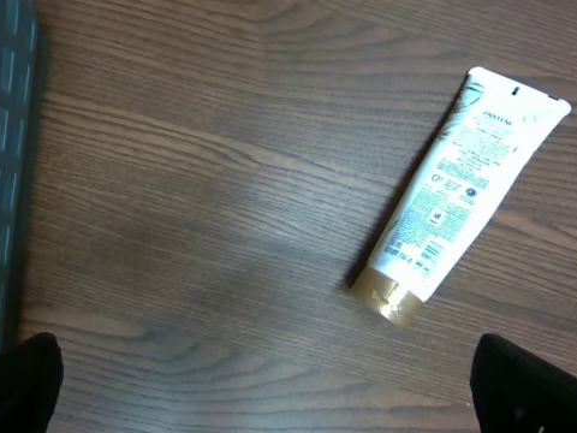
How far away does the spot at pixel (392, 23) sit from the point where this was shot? approx. 32.5 cm
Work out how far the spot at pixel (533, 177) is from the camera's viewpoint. approx. 33.7 cm
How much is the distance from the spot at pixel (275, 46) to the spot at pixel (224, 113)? approx. 6.9 cm
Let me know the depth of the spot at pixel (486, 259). approx. 33.2 cm
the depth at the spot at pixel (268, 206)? approx. 31.2 cm
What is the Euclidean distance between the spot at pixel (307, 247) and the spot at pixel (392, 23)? approx. 19.6 cm
